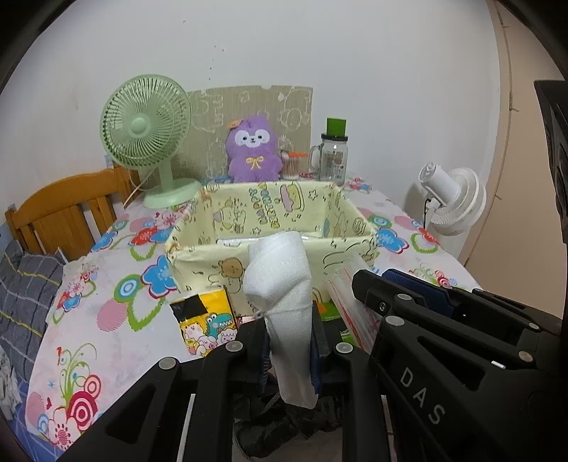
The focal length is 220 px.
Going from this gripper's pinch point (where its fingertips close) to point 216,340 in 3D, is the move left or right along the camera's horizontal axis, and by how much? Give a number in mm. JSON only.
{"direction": "left", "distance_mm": 59}

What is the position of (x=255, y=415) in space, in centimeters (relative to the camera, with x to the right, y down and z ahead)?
(-2.2, 11.9, 12.1)

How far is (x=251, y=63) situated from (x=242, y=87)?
3.22 inches

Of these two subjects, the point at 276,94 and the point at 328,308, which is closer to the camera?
the point at 328,308

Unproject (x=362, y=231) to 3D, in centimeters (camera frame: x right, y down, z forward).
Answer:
(7.7, -1.6, 20.9)

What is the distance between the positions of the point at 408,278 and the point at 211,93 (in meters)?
0.650

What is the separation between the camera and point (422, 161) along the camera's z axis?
72.0 centimetres

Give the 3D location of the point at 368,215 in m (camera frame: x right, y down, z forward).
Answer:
(0.174, -0.070, 0.438)

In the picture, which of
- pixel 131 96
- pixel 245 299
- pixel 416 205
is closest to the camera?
pixel 245 299

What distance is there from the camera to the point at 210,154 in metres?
0.589

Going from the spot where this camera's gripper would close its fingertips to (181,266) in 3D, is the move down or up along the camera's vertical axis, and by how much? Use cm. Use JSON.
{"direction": "up", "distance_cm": 1.9}

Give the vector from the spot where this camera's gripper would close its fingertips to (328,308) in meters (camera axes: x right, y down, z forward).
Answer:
(0.044, 0.029, 0.091)

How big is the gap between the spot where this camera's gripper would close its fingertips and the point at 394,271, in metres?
0.075

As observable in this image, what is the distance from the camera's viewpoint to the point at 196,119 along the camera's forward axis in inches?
20.42

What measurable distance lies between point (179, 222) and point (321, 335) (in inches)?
7.17

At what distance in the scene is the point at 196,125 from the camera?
529 millimetres

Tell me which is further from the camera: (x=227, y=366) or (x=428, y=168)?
(x=428, y=168)

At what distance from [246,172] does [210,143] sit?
0.189 meters

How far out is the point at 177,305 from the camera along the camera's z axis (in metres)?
0.160

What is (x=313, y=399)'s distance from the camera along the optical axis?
0.096 meters

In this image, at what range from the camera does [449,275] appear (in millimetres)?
283

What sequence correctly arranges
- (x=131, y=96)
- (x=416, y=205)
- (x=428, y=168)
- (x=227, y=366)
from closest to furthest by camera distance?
(x=227, y=366), (x=131, y=96), (x=428, y=168), (x=416, y=205)

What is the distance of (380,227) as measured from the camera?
1.301ft

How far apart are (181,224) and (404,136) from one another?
81.1cm

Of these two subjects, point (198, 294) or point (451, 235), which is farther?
point (451, 235)

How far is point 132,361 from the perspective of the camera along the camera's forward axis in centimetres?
16.8

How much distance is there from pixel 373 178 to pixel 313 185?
0.543 m
